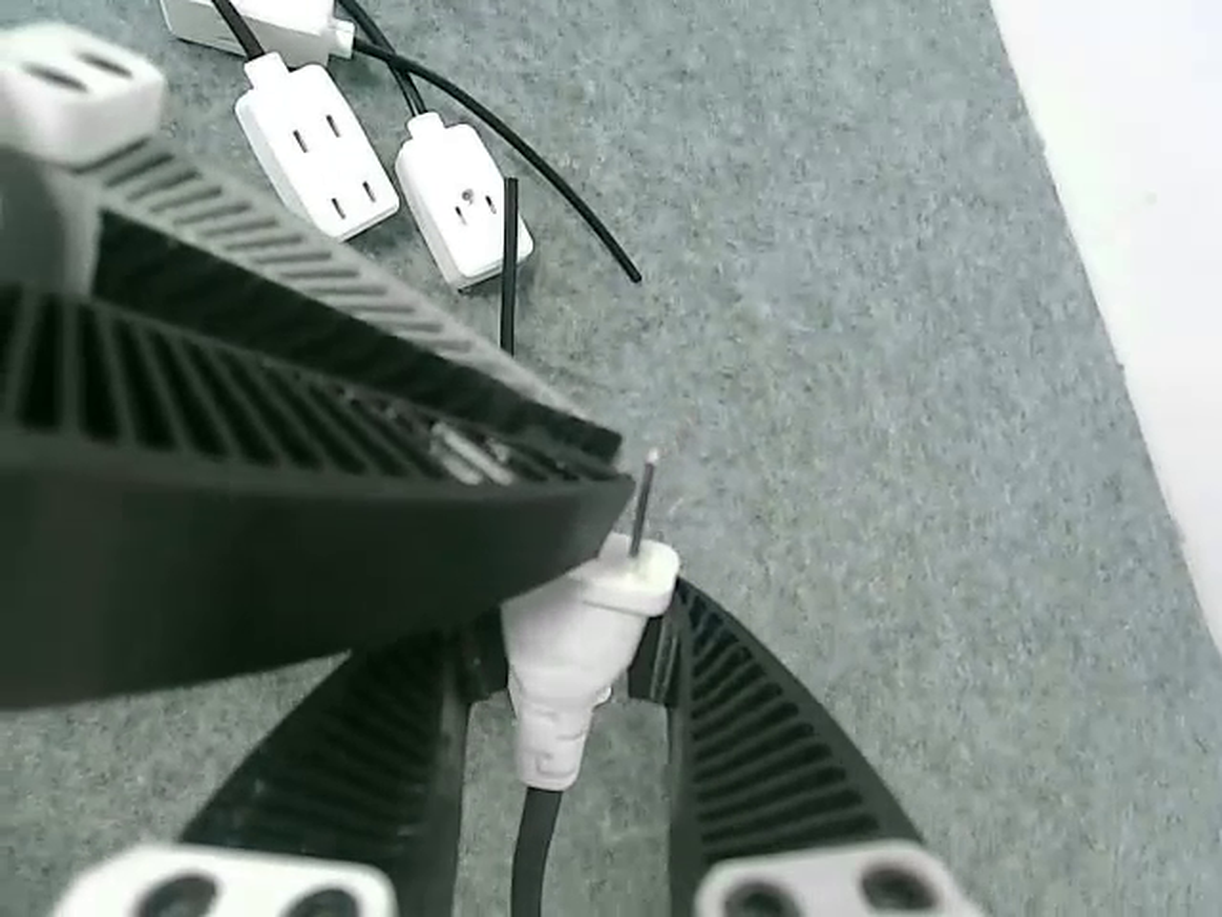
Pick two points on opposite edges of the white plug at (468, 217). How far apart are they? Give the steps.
Actual size ≈ 5.6 cm
Edges: (419, 115), (495, 274)
Size in the image = √((495 - 419)² + (274 - 115)²) = 176 px
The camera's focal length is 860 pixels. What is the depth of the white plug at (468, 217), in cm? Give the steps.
Depth = focal length × actual size / size in the image = 860 × 5.6 / 176 = 27.4 cm
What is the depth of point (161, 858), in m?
0.073
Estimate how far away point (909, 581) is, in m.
0.378
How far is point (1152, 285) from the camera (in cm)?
43.3
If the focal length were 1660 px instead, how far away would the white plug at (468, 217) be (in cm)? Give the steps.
Depth = focal length × actual size / size in the image = 1660 × 5.6 / 176 = 52.8 cm
